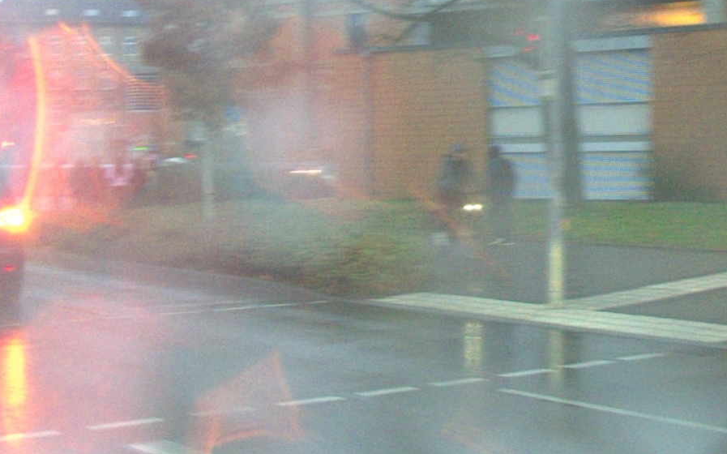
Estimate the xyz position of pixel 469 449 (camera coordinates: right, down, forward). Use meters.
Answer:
(0.61, 1.22, 7.55)

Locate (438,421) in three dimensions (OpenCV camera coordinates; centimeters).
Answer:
(49, 122, 866)

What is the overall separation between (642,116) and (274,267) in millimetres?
21754

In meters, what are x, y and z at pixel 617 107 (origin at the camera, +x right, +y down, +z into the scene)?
(7.63, -3.40, 38.68)

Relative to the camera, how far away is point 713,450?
24.5 ft

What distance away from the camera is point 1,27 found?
37451mm

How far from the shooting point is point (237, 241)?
65.4 ft

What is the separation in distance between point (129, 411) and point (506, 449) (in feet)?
8.85

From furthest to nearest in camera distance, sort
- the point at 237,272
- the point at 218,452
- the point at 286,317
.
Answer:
the point at 237,272
the point at 286,317
the point at 218,452

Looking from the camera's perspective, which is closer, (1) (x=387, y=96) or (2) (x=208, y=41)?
(2) (x=208, y=41)

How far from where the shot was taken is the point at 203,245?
21.0 m

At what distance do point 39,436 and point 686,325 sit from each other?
7243mm

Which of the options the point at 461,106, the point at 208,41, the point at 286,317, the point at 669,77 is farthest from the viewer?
the point at 461,106

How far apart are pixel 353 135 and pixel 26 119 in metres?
15.4

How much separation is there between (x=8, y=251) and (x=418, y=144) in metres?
28.3

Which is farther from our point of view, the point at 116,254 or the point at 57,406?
the point at 116,254

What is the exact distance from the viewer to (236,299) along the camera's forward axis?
1990 cm

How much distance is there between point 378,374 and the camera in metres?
10.7

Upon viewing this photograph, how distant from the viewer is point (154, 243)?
22.7 metres

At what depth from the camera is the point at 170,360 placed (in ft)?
37.6

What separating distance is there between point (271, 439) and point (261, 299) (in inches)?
441

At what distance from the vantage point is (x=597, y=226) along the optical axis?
24.7 m

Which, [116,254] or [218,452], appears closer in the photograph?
[218,452]
